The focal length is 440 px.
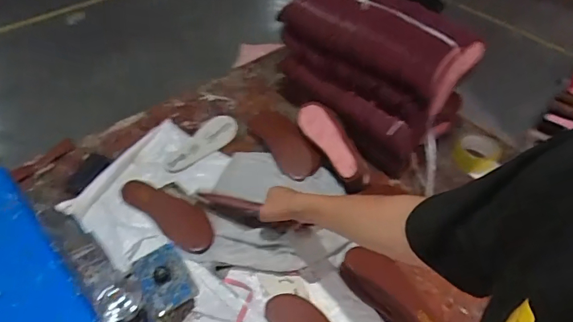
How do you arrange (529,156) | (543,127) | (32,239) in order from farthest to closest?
(543,127) → (32,239) → (529,156)

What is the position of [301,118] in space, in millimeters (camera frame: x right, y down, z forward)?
(36, -103, 1053)

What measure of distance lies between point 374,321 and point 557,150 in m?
0.538

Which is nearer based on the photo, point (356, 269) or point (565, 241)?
point (565, 241)

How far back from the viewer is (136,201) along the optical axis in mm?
903

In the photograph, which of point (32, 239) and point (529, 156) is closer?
point (529, 156)

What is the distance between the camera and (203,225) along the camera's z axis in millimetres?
871

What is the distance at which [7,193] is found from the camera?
50.5 centimetres

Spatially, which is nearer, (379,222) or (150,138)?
(379,222)

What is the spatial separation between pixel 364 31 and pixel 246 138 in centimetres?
37.0

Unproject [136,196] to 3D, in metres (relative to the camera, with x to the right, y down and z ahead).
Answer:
(-0.309, 0.073, 0.907)

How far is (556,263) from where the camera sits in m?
0.263

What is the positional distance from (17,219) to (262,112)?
0.729m

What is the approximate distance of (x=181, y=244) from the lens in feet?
2.749

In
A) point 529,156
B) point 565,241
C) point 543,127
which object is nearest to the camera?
point 565,241

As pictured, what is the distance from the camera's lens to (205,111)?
3.792ft

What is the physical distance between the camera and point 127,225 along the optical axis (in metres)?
0.877

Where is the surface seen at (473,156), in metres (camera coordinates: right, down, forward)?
(0.437, -0.010, 1.029)

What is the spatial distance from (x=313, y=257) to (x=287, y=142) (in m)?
0.332

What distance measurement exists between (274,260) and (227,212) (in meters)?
0.154

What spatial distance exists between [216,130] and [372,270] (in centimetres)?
51.3

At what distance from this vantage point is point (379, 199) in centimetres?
57.4

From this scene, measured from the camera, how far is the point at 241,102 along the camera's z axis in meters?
1.196
